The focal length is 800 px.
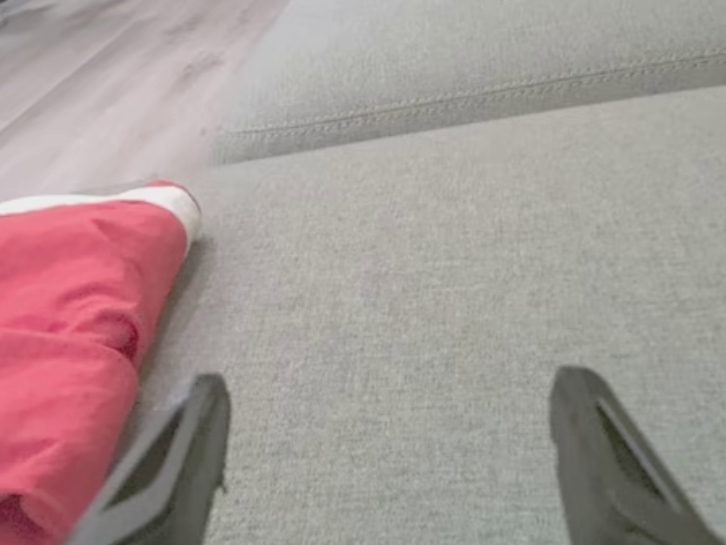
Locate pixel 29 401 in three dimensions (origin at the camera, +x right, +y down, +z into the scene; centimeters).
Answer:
(-8.7, 3.4, 20.8)

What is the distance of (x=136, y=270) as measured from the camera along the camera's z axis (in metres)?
0.266

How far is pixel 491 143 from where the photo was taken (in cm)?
37.3

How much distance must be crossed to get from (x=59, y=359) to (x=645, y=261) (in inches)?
7.09

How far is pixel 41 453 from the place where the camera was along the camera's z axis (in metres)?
0.195

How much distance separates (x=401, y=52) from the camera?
23.81 inches

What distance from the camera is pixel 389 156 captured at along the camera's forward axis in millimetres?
387

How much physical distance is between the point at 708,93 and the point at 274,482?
291 mm

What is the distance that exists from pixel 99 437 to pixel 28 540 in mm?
30

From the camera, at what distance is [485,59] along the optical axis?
57.4 cm

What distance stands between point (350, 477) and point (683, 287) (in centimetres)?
11.6

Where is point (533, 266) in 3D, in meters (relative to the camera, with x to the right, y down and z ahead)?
(0.056, -0.002, 0.262)

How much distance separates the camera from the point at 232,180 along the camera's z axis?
0.406 meters

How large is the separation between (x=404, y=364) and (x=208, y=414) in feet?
0.459

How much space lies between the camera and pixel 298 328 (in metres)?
0.260

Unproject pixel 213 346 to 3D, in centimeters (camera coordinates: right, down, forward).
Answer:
(-4.9, 2.5, 26.2)

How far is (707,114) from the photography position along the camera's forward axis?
0.350 metres

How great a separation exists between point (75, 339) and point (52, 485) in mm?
52
